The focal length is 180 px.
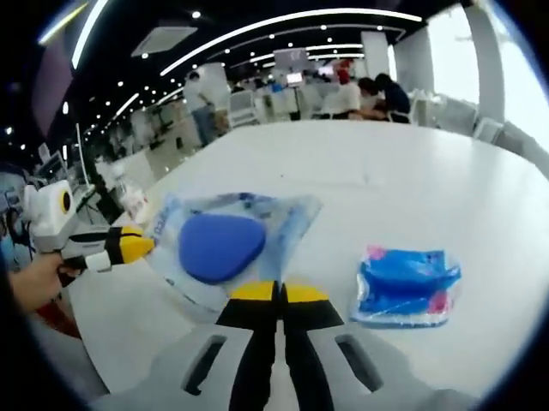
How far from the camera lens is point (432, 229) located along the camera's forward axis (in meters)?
0.216

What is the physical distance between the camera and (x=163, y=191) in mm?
518

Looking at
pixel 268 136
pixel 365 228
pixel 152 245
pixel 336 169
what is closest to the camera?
pixel 152 245

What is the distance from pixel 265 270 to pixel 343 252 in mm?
139

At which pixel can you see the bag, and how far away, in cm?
(292,224), 15.2 cm

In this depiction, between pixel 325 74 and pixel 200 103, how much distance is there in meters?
3.782

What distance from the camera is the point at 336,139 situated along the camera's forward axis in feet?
1.913

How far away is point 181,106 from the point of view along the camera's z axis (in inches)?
159.84

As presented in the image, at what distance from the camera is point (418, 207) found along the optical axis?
0.858 ft

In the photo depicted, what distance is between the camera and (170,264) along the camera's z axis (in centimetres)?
17.1

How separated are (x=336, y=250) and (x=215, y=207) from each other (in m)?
0.170

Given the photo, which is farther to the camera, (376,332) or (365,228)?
(365,228)

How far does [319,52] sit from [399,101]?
412.4cm

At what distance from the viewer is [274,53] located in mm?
2250

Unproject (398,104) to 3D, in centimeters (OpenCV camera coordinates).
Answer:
(146.5, -118.9, 162.3)

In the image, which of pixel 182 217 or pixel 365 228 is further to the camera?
pixel 365 228

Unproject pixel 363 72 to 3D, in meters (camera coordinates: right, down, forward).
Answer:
(2.456, -3.761, 3.833)

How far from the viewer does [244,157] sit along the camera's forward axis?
59.5 centimetres
